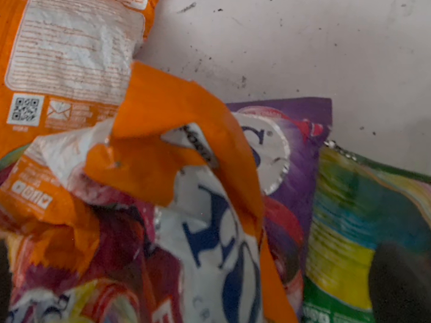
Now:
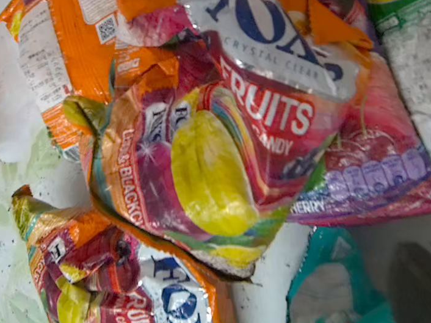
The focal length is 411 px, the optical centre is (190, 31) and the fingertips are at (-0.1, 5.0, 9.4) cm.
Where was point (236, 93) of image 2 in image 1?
out of view
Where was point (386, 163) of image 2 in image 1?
out of view
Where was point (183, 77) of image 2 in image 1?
[93, 266]
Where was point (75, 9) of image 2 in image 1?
[1, 55]
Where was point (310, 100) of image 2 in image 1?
out of view
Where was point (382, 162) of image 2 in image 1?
out of view
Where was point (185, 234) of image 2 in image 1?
out of view
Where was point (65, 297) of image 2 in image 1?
out of view
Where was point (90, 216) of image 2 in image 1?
out of view
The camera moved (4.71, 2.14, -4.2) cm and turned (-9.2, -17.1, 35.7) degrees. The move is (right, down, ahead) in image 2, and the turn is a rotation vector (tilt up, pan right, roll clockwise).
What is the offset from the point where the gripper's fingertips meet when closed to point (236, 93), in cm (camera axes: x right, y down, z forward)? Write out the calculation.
Match in image 1: out of view, so can't triangulate
Depth ≈ 14.6 cm
Right of the camera ≈ 1.6 cm
Down from the camera ≈ 2.0 cm
From the fingertips = (right, down, depth) - fingertips = (1.6, 2.0, 14.6) - (-0.1, 5.0, 9.4) = (1.7, -3.0, 5.2) cm
Is that point where the fingertips would close? no
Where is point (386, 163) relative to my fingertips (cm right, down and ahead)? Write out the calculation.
Match in image 1: out of view, so can't triangulate
Depth ≈ 17.0 cm
Right of the camera ≈ 8.1 cm
Down from the camera ≈ 5.1 cm
From the fingertips = (right, down, depth) - fingertips = (8.1, 5.1, 17.0) - (-0.1, 5.0, 9.4) = (8.2, 0.1, 7.6) cm
Is that point where the fingertips would close? no
